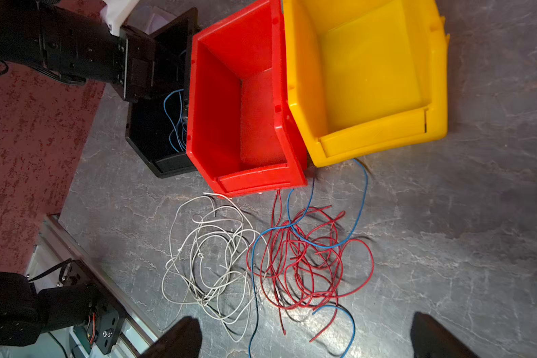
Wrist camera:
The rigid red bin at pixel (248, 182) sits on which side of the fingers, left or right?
Left.
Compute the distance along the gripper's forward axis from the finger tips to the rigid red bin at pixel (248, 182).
18 cm in the pointing direction.
